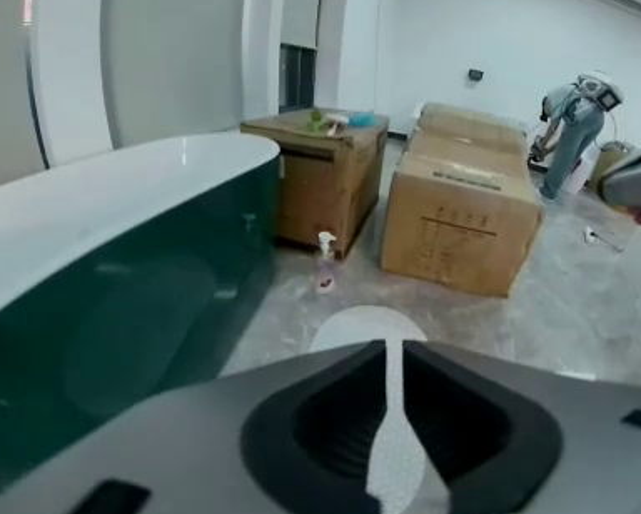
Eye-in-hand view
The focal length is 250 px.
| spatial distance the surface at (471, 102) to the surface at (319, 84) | 1.91 meters |
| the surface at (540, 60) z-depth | 1.54 meters |
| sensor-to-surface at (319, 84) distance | 1.79 meters |
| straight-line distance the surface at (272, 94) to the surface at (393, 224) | 1.01 meters |
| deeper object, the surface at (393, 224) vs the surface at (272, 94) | the surface at (272, 94) |
